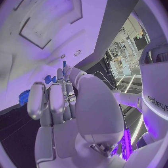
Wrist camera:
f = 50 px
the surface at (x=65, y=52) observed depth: 124 mm
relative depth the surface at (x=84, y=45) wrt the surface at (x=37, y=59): 77 mm
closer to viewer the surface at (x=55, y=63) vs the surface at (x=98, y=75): the surface at (x=55, y=63)
